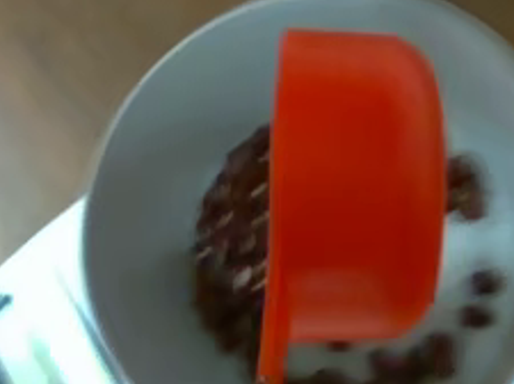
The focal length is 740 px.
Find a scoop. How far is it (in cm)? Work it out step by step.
Pixel: (357, 174)
Edges: (271, 220), (442, 230)
Size in pixels = sqrt((442 - 271)^2 + (230 - 220)^2) = 171 px
Actual size: about 2.7 cm
Depth = focal length * actual size / size in pixels = 740 * 2.7 / 171 = 11.7 cm
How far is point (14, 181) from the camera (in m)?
0.31
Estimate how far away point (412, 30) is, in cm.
19.3
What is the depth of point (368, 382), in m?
0.20
